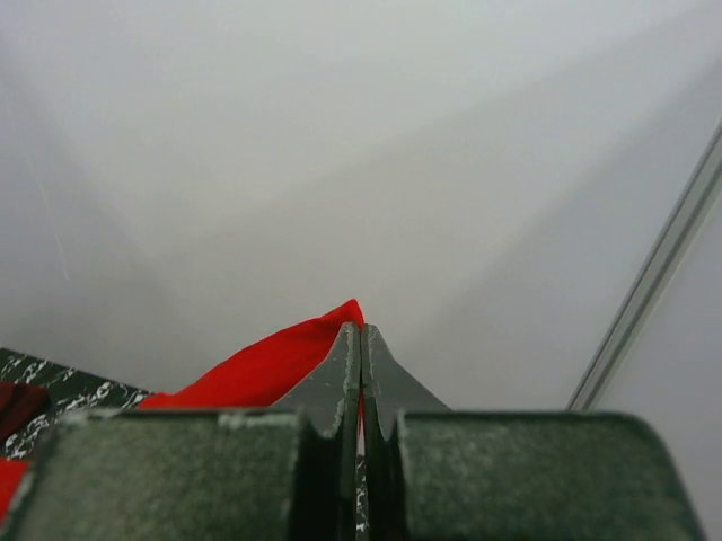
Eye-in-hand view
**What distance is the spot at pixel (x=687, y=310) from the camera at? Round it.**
65cm

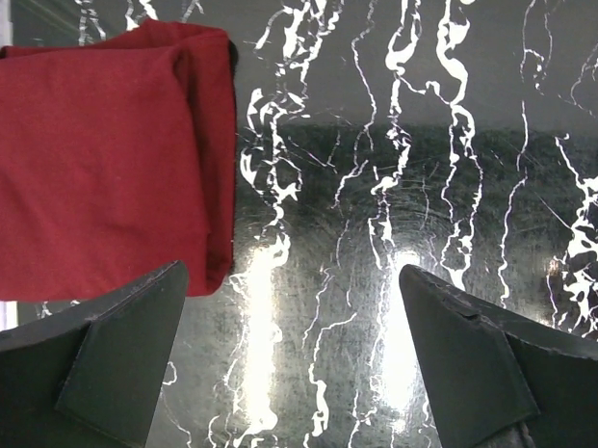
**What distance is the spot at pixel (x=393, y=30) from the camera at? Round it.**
30cm

